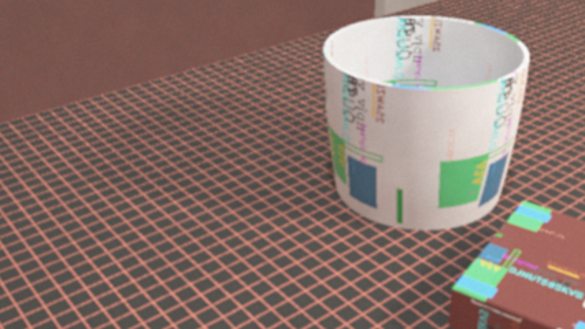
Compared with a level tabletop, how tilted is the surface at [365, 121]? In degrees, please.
88°.
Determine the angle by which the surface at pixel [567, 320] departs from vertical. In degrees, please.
90°.
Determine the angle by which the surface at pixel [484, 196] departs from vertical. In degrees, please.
8°.
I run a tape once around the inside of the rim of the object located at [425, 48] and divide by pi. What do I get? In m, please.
0.118 m.
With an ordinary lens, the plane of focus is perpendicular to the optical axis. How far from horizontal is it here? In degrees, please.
60°.
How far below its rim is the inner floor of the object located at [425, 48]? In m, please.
0.091 m.
